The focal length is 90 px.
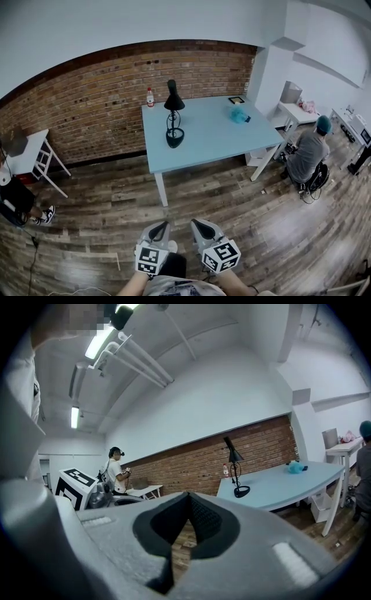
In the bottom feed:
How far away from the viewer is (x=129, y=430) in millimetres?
2112

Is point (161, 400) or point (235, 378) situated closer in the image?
point (235, 378)

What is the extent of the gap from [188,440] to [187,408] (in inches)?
21.10

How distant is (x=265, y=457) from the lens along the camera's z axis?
3.182ft

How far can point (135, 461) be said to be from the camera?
2143mm

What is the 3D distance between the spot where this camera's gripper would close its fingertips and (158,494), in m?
1.824

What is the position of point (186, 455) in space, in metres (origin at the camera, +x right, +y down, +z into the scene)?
(0.014, 0.092, 1.490)

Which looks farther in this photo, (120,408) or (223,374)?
(120,408)

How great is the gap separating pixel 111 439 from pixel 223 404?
3.709 m

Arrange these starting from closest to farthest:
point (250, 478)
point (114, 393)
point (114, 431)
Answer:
point (250, 478), point (114, 393), point (114, 431)

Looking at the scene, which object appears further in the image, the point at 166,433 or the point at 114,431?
the point at 114,431

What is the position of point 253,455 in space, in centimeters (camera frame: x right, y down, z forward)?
(93.4, 8.3, 104.9)

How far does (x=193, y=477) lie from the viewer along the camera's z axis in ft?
4.687

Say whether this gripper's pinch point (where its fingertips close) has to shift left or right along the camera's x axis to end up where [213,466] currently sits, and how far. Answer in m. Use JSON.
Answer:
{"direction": "right", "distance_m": 0.420}

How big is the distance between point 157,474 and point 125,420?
1.925m

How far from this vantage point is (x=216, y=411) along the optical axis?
1163mm

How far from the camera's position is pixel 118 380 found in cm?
132.2

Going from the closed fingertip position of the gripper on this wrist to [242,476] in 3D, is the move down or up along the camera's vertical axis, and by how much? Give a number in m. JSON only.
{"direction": "down", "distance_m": 0.308}

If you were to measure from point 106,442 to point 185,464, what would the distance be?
145.63 inches

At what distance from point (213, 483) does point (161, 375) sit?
2.213 m

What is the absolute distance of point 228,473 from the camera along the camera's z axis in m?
1.113

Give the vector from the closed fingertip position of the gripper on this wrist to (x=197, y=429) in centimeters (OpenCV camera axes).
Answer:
(17.5, -35.6, 118.0)

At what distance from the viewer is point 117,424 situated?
8.100ft

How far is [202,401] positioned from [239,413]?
0.578 m

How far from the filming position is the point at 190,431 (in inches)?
52.53

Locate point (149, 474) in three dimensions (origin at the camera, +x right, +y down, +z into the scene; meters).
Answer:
(-0.854, 0.568, 1.900)

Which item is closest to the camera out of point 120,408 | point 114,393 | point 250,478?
point 250,478
